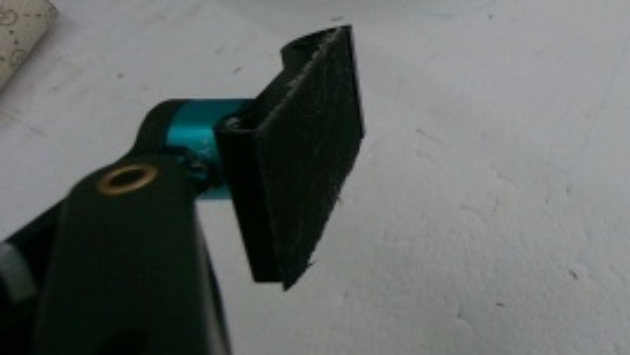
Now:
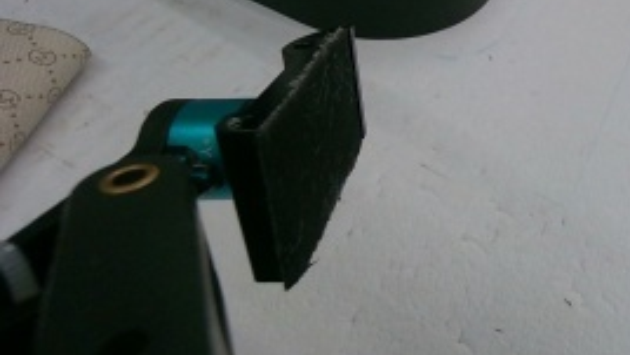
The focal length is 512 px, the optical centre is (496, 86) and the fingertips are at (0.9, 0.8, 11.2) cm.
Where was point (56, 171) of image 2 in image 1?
[23, 139]
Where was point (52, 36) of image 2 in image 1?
out of view
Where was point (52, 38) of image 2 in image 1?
out of view
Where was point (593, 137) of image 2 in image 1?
[600, 100]
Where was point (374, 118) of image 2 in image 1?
[367, 81]
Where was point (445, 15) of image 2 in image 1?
out of view
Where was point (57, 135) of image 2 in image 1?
[24, 100]
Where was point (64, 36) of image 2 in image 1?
out of view
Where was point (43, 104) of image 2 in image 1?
[6, 67]
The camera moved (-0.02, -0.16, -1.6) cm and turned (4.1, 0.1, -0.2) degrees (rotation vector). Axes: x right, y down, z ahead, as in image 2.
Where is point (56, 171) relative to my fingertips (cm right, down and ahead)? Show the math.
In image 1: (23, 139)
Lens distortion: small
Corrected for the turn = (23, 139) rotated by (-4.1, -0.1, 0.2) degrees = (16, 175)
Parallax in x = 16 − 56 = -40 px
Pixels from centre = 16 − 496 = -480 px
Depth = (focal length × move right − pixels from centre × move ahead) / parallax = (512 × (-0.02) − (-480) × (-1.6)) / (-40) = (-10.24 − 768) / (-40) = -778.24 / (-40) = 19.5 cm
Right of the camera ≈ -17.0 cm
Down from the camera ≈ 3.3 cm
Offset = (right, down, depth) − fingertips = (-17.0, 3.3, 19.5) − (0.9, 0.8, 11.2) = (-17.9, 2.5, 8.3) cm
Between the fingers? no
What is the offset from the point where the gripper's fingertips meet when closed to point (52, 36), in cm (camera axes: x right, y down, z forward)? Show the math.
In image 1: out of view, so can't triangulate
Depth by eye ≈ 22.0 cm
Right of the camera ≈ -19.3 cm
Down from the camera ≈ -2.2 cm
Offset = (right, down, depth) − fingertips = (-19.3, -2.2, 22.0) − (0.9, 0.8, 11.2) = (-20.2, -3.0, 10.8) cm
Between the fingers? no
